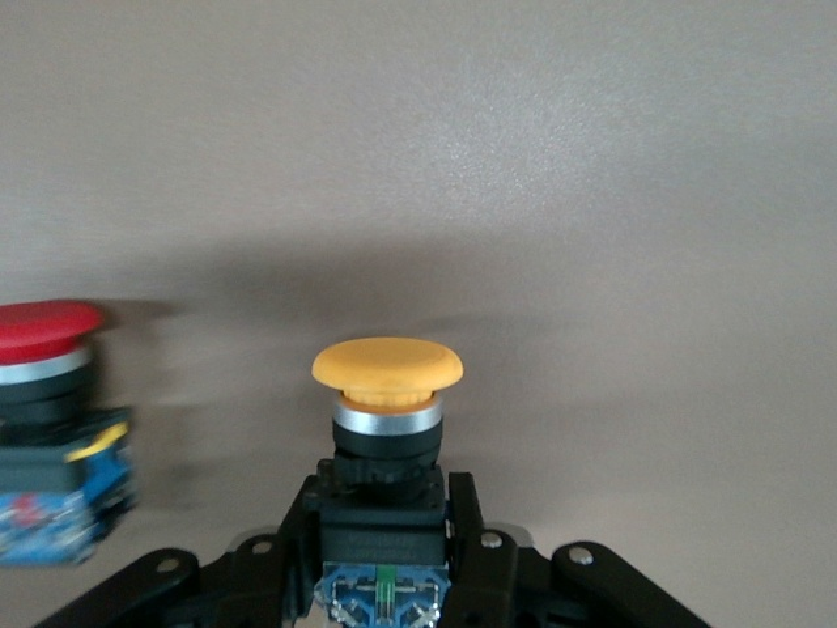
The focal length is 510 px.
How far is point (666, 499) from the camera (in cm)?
18.7
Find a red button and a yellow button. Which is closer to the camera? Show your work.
Red button: pixel (42, 330), depth ≈ 14.9 cm
Yellow button: pixel (379, 372), depth ≈ 12.6 cm
Comparison: 12.6 < 14.9
Closer: yellow button
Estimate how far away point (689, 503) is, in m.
0.187
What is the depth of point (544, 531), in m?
0.188
